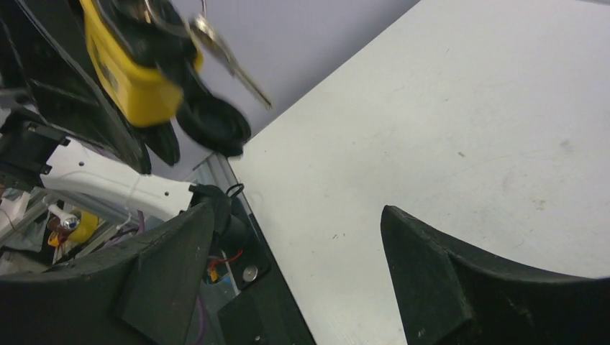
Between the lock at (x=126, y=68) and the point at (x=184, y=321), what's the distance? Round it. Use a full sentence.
The real-world distance between the lock at (x=126, y=68) and the point at (x=184, y=321) is approximately 4 inches.
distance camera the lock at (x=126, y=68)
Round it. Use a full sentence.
In camera coordinates, the lock at (x=126, y=68) has a depth of 4 inches.
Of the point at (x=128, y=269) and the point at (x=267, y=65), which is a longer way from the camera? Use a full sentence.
Seen from the camera, of the point at (x=128, y=269) and the point at (x=267, y=65) the further one is the point at (x=267, y=65).
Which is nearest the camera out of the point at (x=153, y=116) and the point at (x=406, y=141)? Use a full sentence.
From the camera's viewpoint, the closer of the point at (x=153, y=116) and the point at (x=406, y=141) is the point at (x=153, y=116).
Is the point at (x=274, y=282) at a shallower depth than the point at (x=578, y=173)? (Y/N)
N
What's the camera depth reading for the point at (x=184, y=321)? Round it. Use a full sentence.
Seen from the camera, the point at (x=184, y=321) lies at a depth of 4 inches.
